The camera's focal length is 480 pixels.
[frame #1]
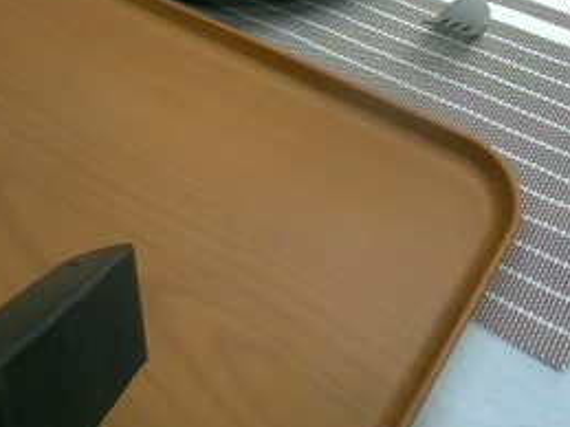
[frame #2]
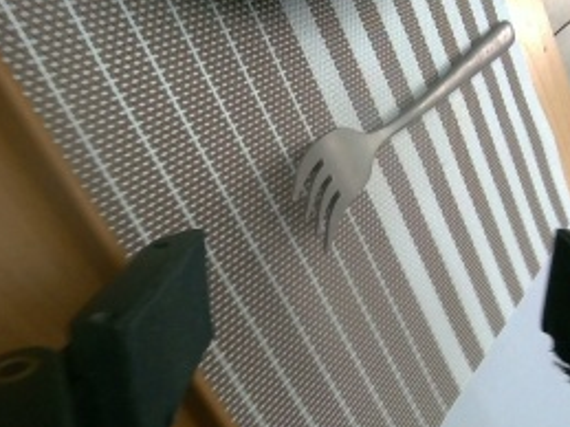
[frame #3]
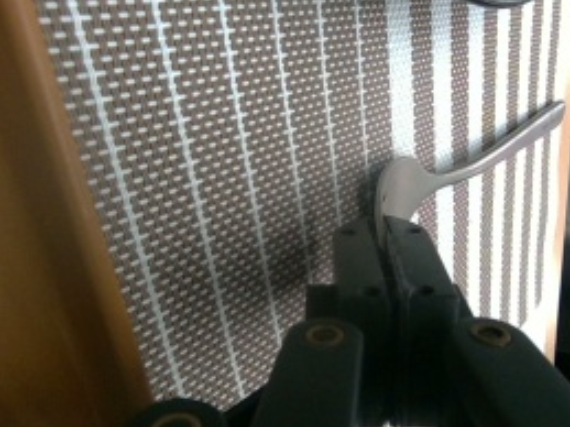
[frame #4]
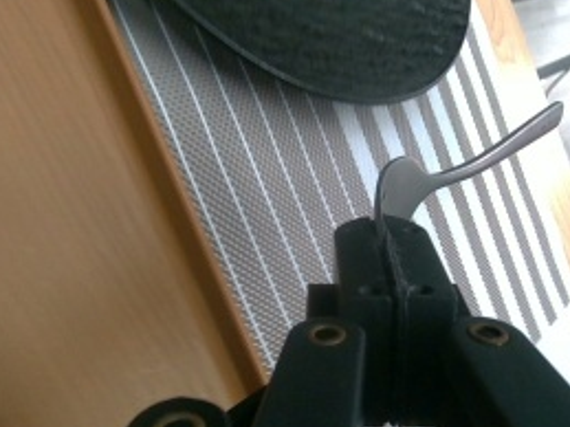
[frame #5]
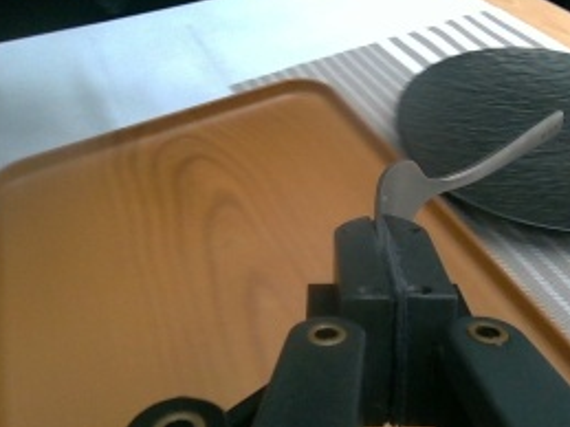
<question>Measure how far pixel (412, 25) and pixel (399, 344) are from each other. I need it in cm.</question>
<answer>The actual distance between pixel (412, 25) and pixel (399, 344) is close to 46.3 cm.</answer>
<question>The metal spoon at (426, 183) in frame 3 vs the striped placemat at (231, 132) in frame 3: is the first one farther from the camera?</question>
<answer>yes</answer>
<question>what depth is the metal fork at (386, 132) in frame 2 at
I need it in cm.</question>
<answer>The camera depth at the metal fork at (386, 132) in frame 2 is 17.2 cm.</answer>
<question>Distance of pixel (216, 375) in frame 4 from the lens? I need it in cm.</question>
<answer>The distance between the lens and pixel (216, 375) in frame 4 is 15.3 cm.</answer>
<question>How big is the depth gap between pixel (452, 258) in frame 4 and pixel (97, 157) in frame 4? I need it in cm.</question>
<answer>Compared with pixel (97, 157) in frame 4, pixel (452, 258) in frame 4 is farther from the lens by 8.7 cm.</answer>
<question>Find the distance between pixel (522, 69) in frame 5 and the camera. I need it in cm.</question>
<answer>From the lens, pixel (522, 69) in frame 5 is about 39.2 cm away.</answer>
